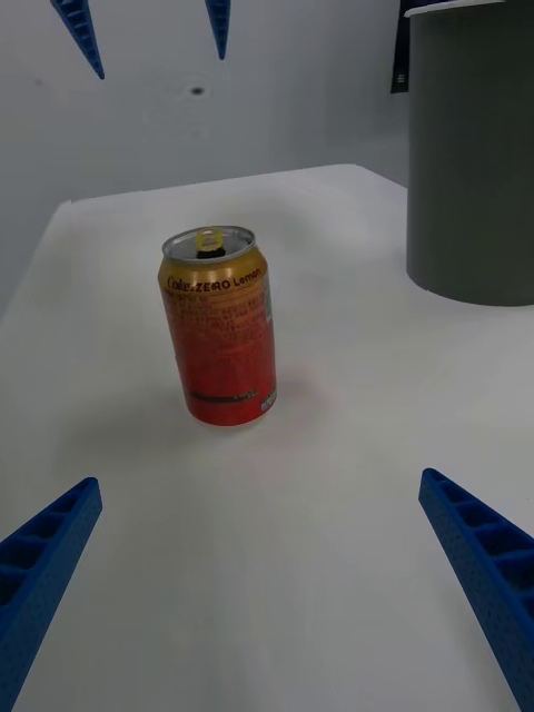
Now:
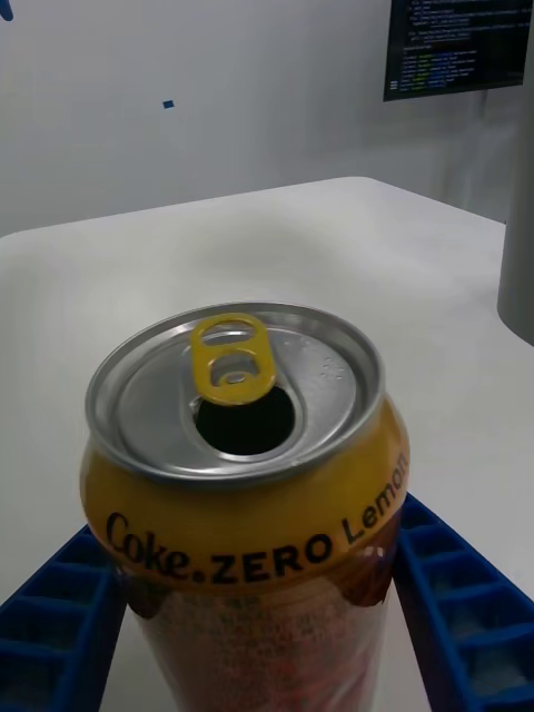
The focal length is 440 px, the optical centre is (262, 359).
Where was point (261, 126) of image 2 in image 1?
[280, 111]
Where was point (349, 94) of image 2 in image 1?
[363, 83]
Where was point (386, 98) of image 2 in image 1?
[393, 91]
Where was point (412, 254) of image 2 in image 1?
[365, 227]
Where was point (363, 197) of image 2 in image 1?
[347, 182]
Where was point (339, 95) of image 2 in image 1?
[354, 84]
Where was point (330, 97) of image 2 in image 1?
[345, 86]
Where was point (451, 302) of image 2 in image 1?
[377, 260]
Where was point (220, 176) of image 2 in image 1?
[241, 156]
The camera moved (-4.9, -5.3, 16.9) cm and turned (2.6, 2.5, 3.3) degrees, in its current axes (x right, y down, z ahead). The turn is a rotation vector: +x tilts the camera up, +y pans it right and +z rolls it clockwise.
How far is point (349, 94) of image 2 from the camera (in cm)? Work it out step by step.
Same point in image 1: (363, 83)
Lens distortion: small
Without the rotation = (363, 83) rotated by (-2.6, -2.5, -3.3) degrees = (326, 108)
Disparity in x = 326 - 349 = -23 px
Pixels from centre = 326 - 262 = 64 px
Depth = (focal length * move right - pixels from centre * move ahead) / disparity = (440 * (-4.9) - 64 * 16.9) / (-23) = (-2156 - 1081.6) / (-23) = -3237.6 / (-23) = 140.8 cm
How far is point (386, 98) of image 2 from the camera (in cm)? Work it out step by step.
Same point in image 1: (393, 91)
Lens distortion: small
Without the rotation = (393, 91) rotated by (-2.6, -2.5, -3.3) degrees = (355, 114)
Disparity in x = 355 - 386 = -31 px
Pixels from centre = 355 - 262 = 93 px
Depth = (focal length * move right - pixels from centre * move ahead) / disparity = (440 * (-4.9) - 93 * 16.9) / (-31) = (-2156 - 1571.7) / (-31) = -3727.7 / (-31) = 120.2 cm
